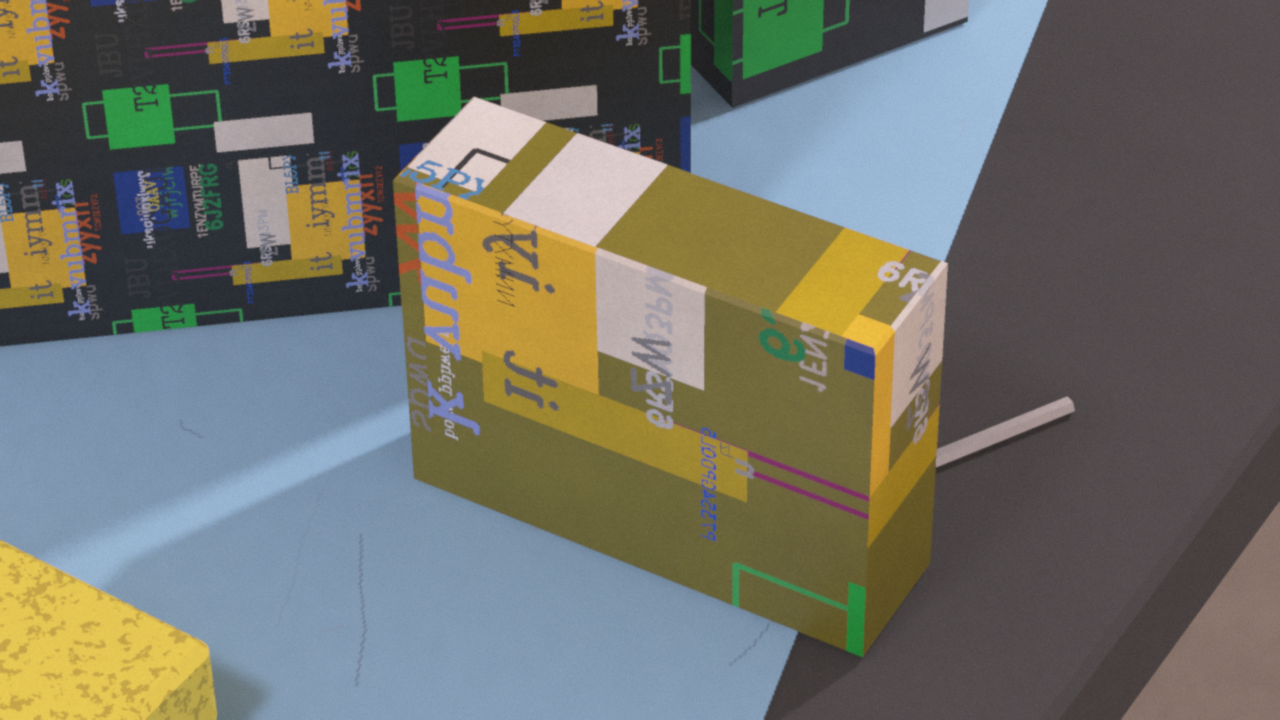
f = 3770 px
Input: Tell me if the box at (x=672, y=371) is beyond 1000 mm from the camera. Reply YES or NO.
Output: NO
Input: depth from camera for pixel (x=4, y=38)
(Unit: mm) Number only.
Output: 667
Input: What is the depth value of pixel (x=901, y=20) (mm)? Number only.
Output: 776
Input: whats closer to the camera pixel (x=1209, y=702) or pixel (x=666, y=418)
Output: pixel (x=666, y=418)
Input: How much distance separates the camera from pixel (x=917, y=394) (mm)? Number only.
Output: 630
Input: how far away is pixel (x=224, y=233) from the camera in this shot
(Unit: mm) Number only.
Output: 703
